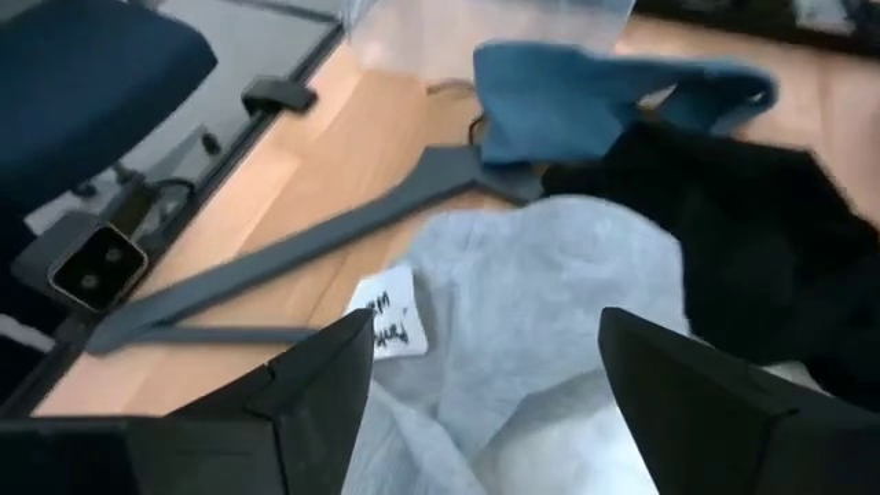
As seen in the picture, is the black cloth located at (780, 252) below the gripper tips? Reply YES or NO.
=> NO.
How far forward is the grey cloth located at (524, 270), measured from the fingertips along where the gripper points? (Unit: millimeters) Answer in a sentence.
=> The approach-axis offset between the TCP and the grey cloth located at (524, 270) is 47 millimeters.
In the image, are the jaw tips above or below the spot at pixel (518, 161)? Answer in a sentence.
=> In the image, the jaw tips are below the spot at pixel (518, 161).
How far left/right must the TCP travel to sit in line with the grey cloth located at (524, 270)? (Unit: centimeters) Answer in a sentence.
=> I need to move sideways to line up with the grey cloth located at (524, 270), and the move is 1.8 centimeters to the right.
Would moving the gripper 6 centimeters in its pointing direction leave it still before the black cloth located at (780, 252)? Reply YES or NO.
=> YES.
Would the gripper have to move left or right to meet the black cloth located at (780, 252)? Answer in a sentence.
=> Measured against the claw, the black cloth located at (780, 252) lies right.
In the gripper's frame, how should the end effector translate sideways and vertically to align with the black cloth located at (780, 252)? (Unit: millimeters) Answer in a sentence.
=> Aligning the claw with the black cloth located at (780, 252) in the tool frame takes 162 millimeters to the right and 24 millimeters down.
